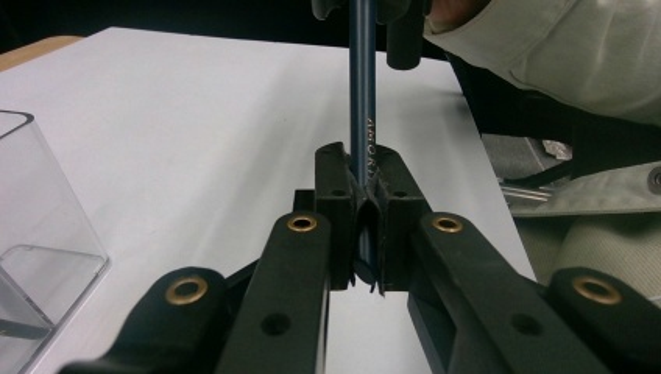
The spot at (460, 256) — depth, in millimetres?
67 millimetres
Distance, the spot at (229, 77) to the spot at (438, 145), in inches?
9.5 inches
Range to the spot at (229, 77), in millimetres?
381 millimetres
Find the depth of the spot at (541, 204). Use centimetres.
27.9 centimetres
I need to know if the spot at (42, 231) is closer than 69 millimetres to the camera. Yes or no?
no
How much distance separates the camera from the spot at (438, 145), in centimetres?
29.8 centimetres
